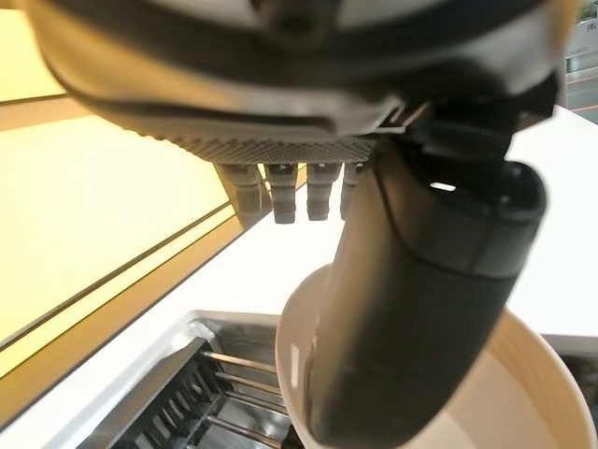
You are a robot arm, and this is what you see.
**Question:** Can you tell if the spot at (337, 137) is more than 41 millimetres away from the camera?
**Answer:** yes

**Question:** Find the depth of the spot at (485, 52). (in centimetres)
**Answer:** 4.5 centimetres

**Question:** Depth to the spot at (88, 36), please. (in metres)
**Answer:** 0.042 metres

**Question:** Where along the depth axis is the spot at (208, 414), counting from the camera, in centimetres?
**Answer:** 30.7 centimetres

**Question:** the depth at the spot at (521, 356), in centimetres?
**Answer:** 15.1 centimetres

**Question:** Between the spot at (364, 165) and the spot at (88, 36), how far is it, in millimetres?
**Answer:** 57 millimetres

